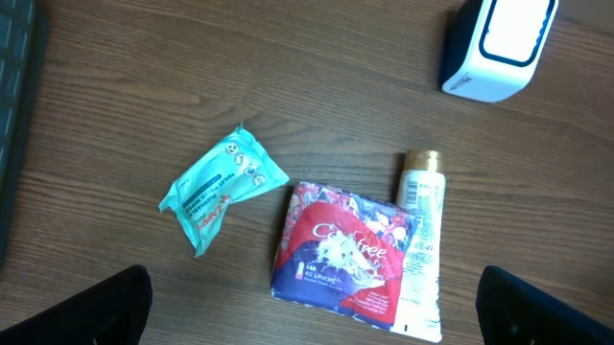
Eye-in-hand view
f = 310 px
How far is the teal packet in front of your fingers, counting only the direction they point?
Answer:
That'd be 8.9 in.
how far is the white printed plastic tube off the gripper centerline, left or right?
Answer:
5.0 in to the right to line up with the white printed plastic tube.
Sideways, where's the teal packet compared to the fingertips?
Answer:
About 3.0 in to the left.
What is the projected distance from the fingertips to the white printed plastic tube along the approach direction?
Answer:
9.2 in.
